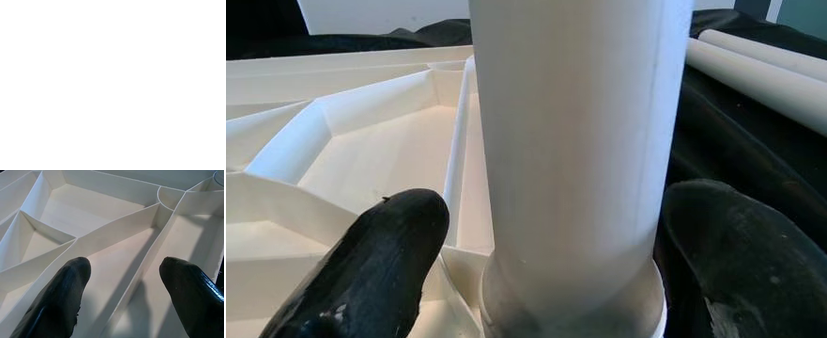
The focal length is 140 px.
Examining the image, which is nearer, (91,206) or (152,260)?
(152,260)

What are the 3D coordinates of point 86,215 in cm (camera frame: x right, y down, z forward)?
(-4.0, -5.8, 21.3)

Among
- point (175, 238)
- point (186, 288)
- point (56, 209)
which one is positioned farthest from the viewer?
point (56, 209)

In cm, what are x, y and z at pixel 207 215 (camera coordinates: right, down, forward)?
(12.2, -5.0, 18.3)

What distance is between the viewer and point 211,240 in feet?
0.530

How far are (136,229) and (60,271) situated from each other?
0.122 metres

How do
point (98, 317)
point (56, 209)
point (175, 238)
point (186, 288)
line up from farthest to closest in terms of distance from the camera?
point (56, 209) → point (175, 238) → point (98, 317) → point (186, 288)

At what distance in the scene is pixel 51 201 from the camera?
0.243 m

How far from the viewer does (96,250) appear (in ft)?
0.551

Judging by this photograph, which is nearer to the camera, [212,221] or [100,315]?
[100,315]

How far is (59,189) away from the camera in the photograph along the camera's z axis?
25.9 centimetres

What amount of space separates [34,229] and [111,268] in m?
0.126

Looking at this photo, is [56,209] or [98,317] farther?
[56,209]

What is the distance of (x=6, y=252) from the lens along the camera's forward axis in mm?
151

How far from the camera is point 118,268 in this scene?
15.6cm

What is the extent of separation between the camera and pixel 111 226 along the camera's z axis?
0.512ft

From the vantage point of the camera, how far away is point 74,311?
2.91 inches

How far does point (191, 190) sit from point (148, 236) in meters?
0.075

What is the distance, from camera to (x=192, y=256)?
0.507ft

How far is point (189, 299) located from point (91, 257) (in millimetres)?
119

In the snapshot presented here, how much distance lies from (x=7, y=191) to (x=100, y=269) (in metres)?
0.176

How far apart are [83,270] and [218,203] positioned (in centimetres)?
17.6

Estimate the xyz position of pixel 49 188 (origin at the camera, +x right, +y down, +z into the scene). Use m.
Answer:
(-0.115, -0.119, 0.254)
